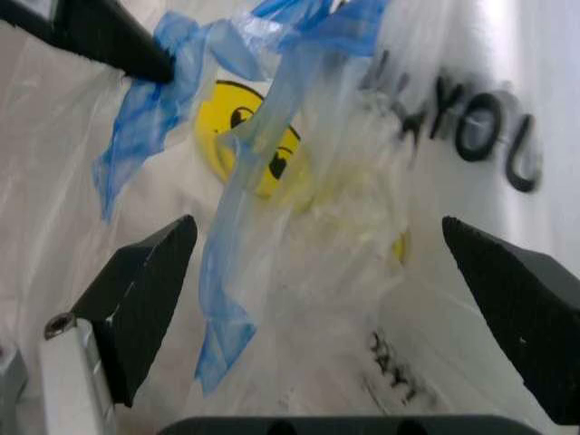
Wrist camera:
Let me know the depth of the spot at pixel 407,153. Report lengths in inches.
8.0 inches
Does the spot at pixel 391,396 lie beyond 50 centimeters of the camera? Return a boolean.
false
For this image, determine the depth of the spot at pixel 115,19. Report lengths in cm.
9.6 centimeters
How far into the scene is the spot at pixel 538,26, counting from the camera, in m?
0.147 meters
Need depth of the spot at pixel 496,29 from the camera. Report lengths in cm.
16.0 centimeters
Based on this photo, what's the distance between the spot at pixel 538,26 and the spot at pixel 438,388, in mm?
165 millimeters
